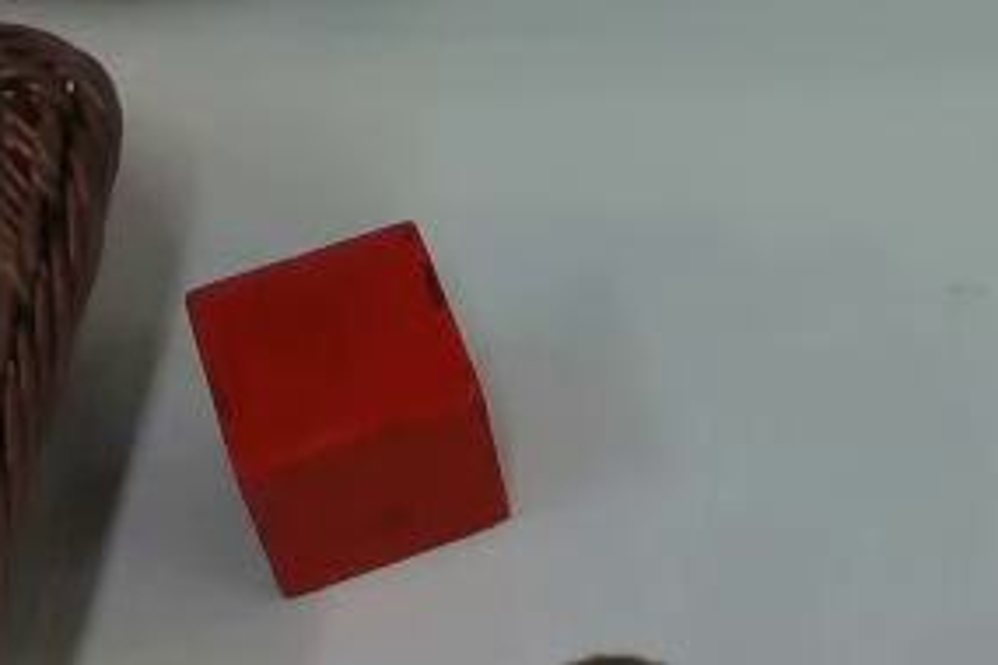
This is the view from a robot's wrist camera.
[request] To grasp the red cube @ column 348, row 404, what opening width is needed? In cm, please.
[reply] ~4.8 centimetres
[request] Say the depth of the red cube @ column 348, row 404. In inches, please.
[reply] ~16.2 inches
